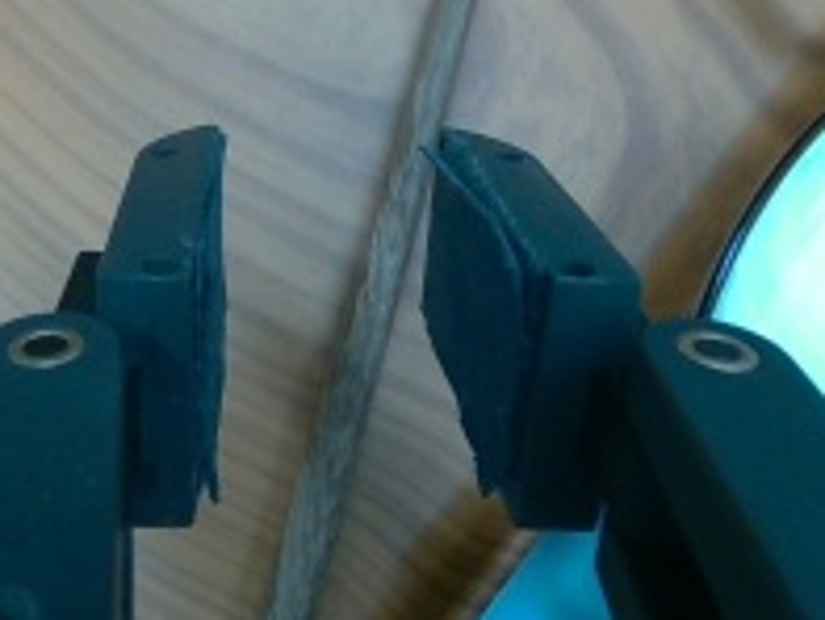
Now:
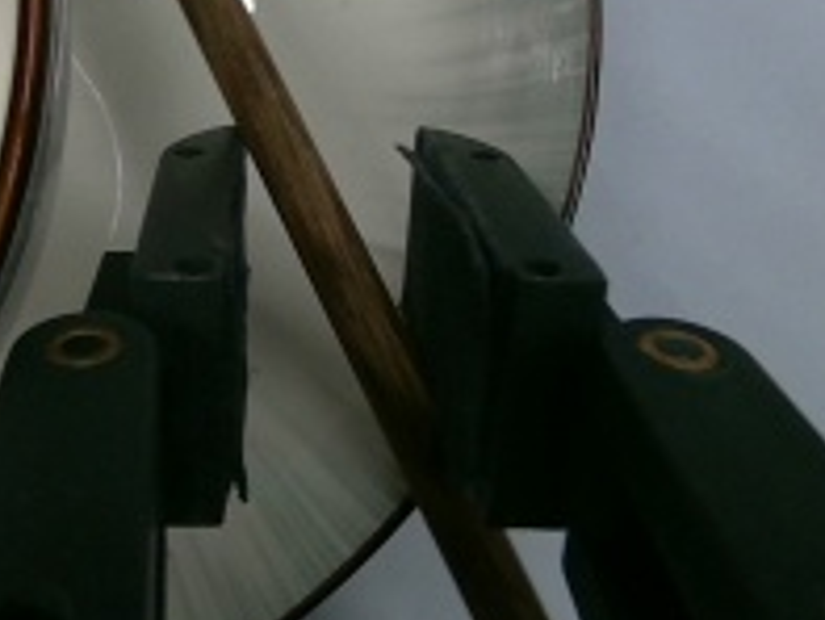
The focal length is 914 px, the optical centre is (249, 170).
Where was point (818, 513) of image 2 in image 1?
on the gripper
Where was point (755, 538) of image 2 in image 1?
on the gripper
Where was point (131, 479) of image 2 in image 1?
on the gripper
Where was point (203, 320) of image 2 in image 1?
on the gripper
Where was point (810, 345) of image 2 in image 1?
out of view
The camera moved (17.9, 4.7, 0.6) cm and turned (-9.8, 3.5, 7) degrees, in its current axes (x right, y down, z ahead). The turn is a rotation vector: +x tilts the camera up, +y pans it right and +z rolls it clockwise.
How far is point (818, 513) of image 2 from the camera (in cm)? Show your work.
In image 1: it moves with the camera, so can't triangulate
Depth ≈ 5.4 cm
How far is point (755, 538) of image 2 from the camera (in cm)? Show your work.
In image 1: it moves with the camera, so can't triangulate
Depth ≈ 5.2 cm
